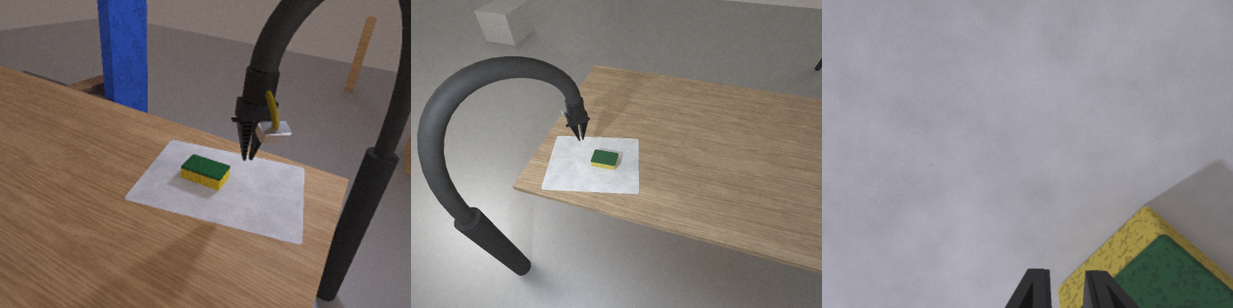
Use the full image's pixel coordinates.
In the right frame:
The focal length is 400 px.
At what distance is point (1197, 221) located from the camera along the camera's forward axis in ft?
0.68

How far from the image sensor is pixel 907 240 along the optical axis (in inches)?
8.37

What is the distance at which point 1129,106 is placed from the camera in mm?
189

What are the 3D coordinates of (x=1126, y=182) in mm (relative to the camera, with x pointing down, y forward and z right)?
(14, 201, 50)

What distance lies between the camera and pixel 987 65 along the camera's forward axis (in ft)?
0.60

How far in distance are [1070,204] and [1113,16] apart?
0.300ft

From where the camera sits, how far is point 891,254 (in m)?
0.21

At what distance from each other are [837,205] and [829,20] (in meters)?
0.09

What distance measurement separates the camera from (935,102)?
19.0 centimetres

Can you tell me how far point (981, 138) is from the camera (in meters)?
0.20

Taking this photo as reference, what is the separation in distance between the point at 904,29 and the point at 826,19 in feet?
0.11

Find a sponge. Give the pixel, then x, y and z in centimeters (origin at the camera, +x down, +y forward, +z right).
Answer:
(1170,288), at (6.0, 17.8, 6.4)

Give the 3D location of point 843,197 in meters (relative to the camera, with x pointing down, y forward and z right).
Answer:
(0.022, 0.206, -0.093)

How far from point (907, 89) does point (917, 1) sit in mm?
39

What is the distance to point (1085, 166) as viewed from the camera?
19.9 centimetres
